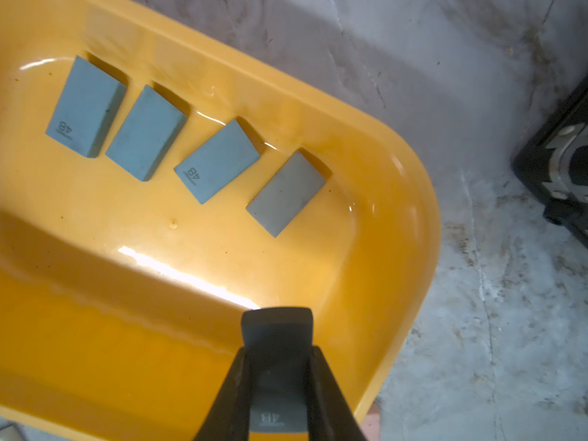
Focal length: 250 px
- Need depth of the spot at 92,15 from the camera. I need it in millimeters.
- 87 mm, roughly.
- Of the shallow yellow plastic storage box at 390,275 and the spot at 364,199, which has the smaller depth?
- Pretty sure it's the shallow yellow plastic storage box at 390,275.
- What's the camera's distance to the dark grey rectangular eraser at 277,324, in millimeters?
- Looks like 85 mm.
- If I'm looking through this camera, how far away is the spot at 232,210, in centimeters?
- Looks like 15.3 cm.
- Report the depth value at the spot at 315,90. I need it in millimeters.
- Around 88 mm.
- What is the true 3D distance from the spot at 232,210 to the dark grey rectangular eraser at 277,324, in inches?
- They're about 3.3 in apart.
